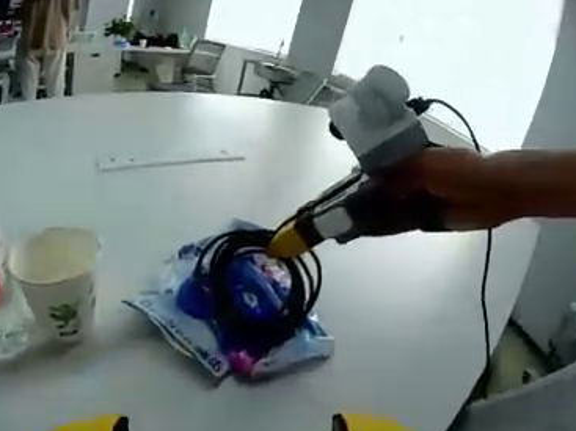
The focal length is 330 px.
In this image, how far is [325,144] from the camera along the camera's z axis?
970mm

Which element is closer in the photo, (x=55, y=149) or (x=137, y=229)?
(x=137, y=229)

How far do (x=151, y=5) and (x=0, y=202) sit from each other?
20.339 ft

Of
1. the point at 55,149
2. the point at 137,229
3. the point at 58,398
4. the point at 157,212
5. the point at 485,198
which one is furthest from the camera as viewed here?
the point at 55,149

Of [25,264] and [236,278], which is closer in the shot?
[25,264]

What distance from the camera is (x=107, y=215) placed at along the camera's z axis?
37.7 centimetres

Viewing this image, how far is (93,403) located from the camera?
0.180 m

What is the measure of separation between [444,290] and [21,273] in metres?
0.542

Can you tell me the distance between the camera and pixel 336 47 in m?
2.765

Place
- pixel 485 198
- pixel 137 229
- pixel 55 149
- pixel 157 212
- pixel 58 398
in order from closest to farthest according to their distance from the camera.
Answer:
pixel 58 398
pixel 485 198
pixel 137 229
pixel 157 212
pixel 55 149

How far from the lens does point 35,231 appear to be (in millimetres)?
309

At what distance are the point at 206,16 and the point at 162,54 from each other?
1483 mm

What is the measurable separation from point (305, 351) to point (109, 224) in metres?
0.274

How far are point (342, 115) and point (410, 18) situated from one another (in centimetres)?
280.8

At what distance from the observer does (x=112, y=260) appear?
313 mm

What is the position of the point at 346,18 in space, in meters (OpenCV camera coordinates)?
(0.597, -1.822, 2.628)

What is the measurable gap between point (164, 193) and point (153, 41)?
11.470 feet

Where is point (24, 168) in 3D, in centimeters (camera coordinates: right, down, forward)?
(-42.4, -10.0, 41.9)

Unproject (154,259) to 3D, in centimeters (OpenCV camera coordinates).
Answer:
(-14.4, 4.6, 33.7)

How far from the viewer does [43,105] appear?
71.9 centimetres

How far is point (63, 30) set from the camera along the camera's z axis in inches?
73.26

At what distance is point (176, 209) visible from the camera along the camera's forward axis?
434mm

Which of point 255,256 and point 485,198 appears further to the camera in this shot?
point 255,256
